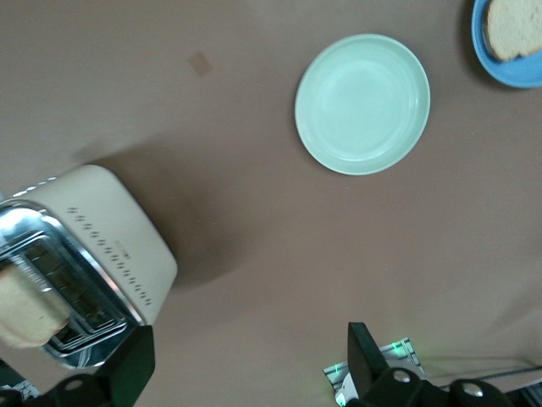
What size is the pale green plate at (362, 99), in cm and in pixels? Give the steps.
Actual size ≈ 19.9 cm
Edges: (312, 155), (413, 54)
Apparent size = sqrt((413 - 312)^2 + (155 - 54)^2) = 143 px
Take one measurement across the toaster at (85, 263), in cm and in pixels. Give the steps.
Actual size ≈ 17.8 cm
Edges: (39, 288), (154, 227)
Apparent size = sqrt((154 - 39)^2 + (288 - 227)^2) = 130 px
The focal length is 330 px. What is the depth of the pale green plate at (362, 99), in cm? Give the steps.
Distance from the camera = focal length * actual size / apparent size = 330 * 19.9 / 143 = 45.9 cm
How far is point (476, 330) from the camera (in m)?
0.67
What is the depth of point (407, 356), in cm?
69.1
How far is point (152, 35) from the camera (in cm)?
46.4
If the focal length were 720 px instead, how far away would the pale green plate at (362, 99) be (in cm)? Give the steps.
Distance from the camera = focal length * actual size / apparent size = 720 * 19.9 / 143 = 100.2 cm
